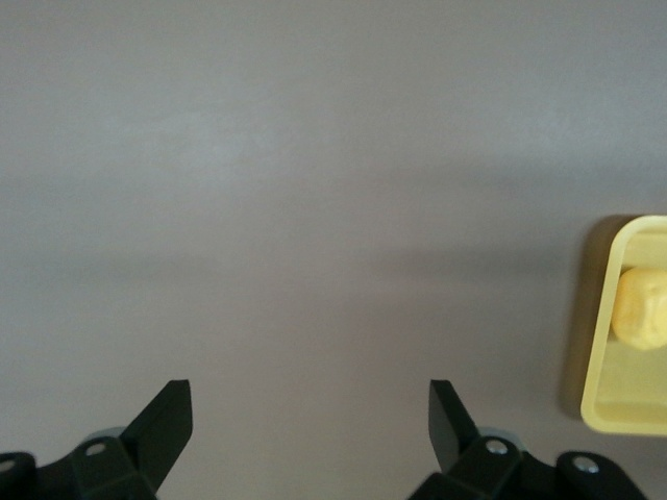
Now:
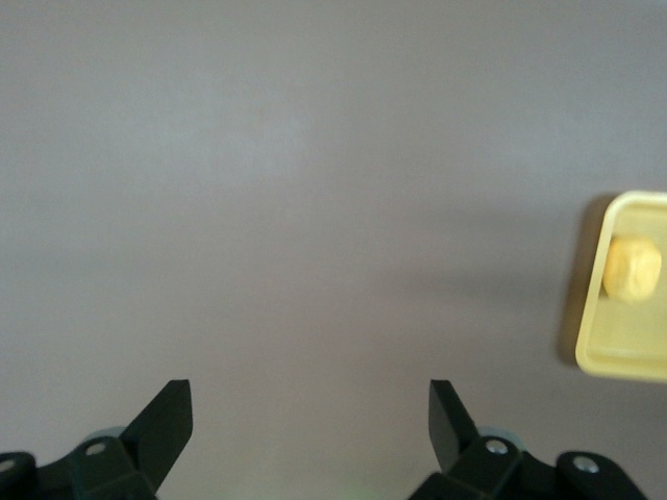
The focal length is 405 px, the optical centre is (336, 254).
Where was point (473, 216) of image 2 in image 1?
[448, 250]
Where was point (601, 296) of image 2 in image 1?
[610, 341]
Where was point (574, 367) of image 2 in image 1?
[579, 421]
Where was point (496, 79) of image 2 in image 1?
[469, 78]
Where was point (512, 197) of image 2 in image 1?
[495, 225]
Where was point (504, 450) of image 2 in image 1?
on the gripper
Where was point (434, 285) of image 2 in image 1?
[404, 334]
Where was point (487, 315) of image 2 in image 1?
[470, 366]
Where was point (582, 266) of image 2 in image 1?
[585, 304]
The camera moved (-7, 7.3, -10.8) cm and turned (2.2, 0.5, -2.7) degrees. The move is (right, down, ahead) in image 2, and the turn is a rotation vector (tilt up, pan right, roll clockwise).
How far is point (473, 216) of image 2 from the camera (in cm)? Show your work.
Same point in image 1: (448, 250)
Lens distortion: small
Corrected for the turn = (448, 250) rotated by (-2.2, -0.5, 2.7) degrees = (444, 271)
Shift in y = 271 - 216 = 55 px
Pixels from centre = 271 - 254 = 17 px
Depth = (focal length * move down - pixels from centre * move ahead) / shift = (405 * 7.3 - 17 * (-10.8)) / 55 = (2956.5 - (-183.6)) / 55 = 3140.1 / 55 = 57.1 cm
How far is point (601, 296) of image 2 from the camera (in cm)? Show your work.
Same point in image 1: (610, 341)
Lens distortion: small
Corrected for the turn = (610, 341) rotated by (-2.2, -0.5, 2.7) degrees = (603, 370)
Shift in y = 370 - 296 = 74 px
Pixels from centre = 370 - 254 = 116 px
Depth = (focal length * move down - pixels from centre * move ahead) / shift = (405 * 7.3 - 116 * (-10.8)) / 74 = (2956.5 - (-1252.8)) / 74 = 4209.3 / 74 = 56.9 cm
